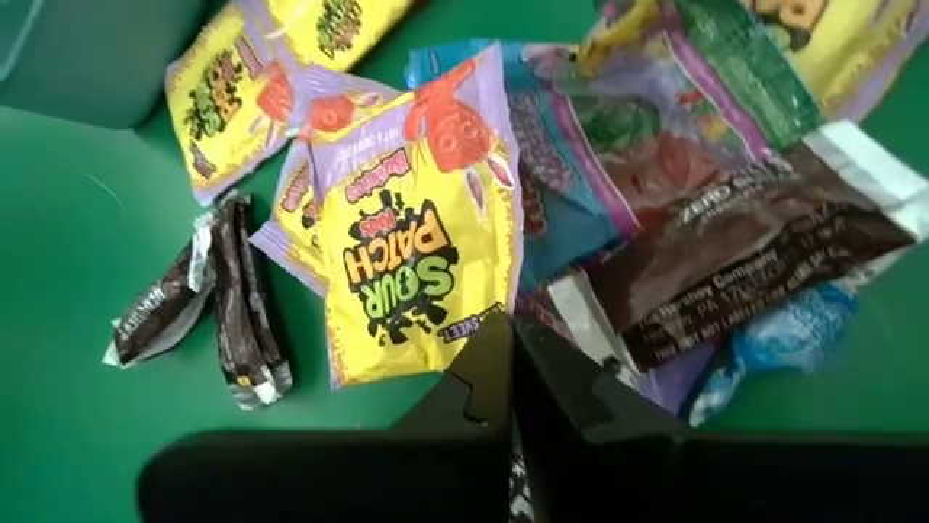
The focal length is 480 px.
the dark brown bar wrapper located at (770, 234) measured width	29mm
the blue packet located at (569, 230) camera range	126mm
front-most of the yellow Sour Patch packet located at (421, 215), the dark brown bar wrapper located at (770, 234)	The dark brown bar wrapper
direct distance the dark brown bar wrapper located at (770, 234)–the yellow Sour Patch packet located at (421, 215)	79mm
